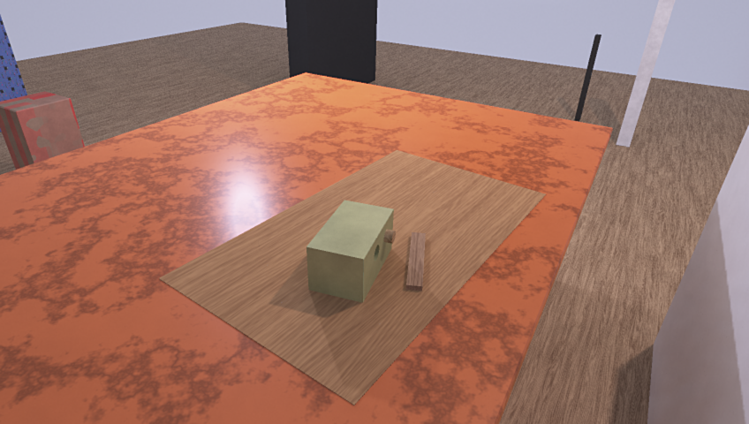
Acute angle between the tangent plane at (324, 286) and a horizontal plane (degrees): 90 deg
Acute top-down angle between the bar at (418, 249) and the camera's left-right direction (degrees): 83 deg
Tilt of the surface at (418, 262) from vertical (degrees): 90 deg
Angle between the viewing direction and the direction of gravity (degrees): 60 deg
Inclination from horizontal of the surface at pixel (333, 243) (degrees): 0 deg
